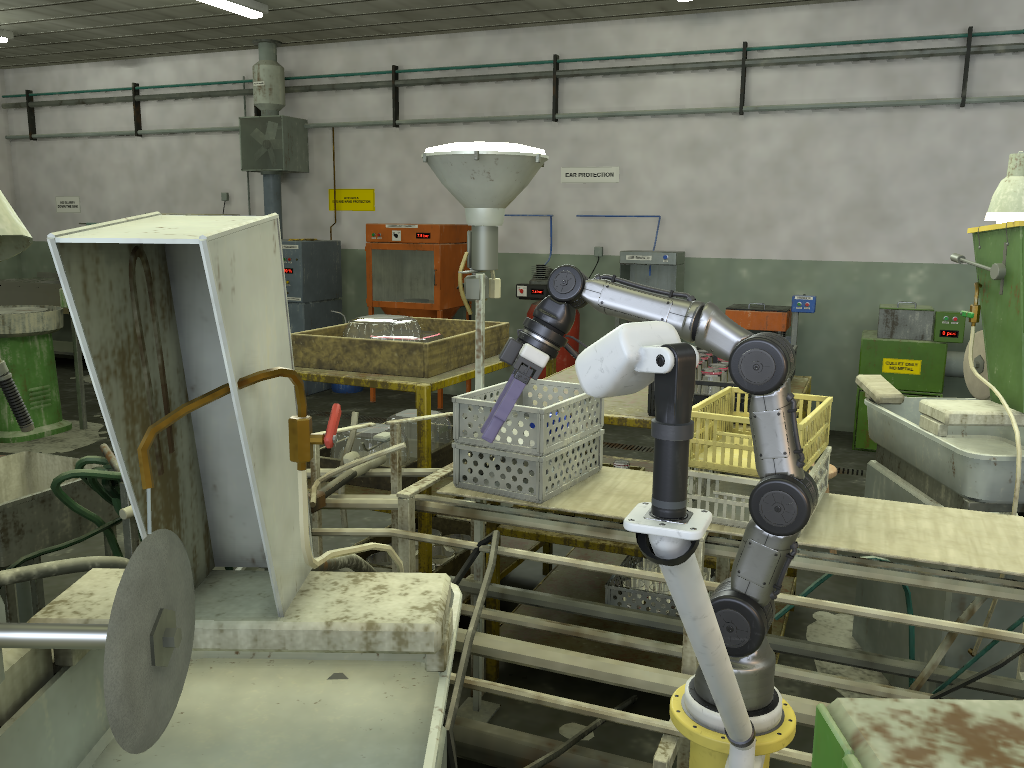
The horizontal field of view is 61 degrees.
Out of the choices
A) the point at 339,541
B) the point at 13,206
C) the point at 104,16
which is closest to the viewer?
the point at 339,541

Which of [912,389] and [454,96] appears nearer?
[912,389]

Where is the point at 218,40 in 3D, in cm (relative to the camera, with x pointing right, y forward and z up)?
(-263.7, 781.7, 308.7)

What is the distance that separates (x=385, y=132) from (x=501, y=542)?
5.127 m

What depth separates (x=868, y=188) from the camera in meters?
6.373

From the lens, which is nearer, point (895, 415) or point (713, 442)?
point (713, 442)

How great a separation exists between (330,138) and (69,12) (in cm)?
226.1

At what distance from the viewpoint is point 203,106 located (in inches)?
335.75

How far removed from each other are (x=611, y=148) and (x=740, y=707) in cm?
648.7

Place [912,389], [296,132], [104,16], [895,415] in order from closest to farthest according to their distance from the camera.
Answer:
[895,415]
[912,389]
[104,16]
[296,132]

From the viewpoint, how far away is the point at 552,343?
4.068 ft

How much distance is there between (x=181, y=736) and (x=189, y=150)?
328.99 inches

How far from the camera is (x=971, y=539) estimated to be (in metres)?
2.006

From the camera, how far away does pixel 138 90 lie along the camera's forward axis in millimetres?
8789

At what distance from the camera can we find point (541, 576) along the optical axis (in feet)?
12.800

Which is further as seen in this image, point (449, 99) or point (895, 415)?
point (449, 99)

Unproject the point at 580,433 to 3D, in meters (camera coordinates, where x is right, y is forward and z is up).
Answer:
(0.187, 2.378, -0.135)

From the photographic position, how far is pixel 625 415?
106.19 inches

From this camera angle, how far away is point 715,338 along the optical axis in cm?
115.4

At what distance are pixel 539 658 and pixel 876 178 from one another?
5.360 meters

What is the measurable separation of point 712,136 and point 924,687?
4925 millimetres

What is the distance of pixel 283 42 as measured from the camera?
7.872 metres

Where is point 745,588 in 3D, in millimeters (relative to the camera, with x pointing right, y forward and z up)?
(318, 1184, -278)
